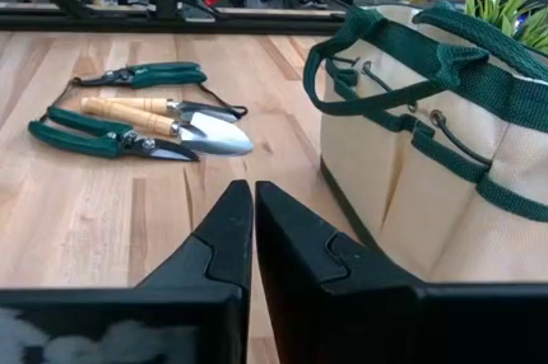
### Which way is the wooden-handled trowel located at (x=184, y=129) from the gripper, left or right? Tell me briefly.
Left, as far as I can tell.

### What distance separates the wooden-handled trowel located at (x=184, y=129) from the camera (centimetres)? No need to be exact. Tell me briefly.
I'd estimate 41 centimetres.

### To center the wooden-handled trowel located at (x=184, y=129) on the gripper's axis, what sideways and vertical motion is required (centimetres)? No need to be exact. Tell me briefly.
It's 5 centimetres left and 9 centimetres down.

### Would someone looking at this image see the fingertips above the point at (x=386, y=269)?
Yes.

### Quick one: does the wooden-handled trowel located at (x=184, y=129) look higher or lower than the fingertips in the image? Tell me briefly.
The wooden-handled trowel located at (x=184, y=129) is higher in the image.

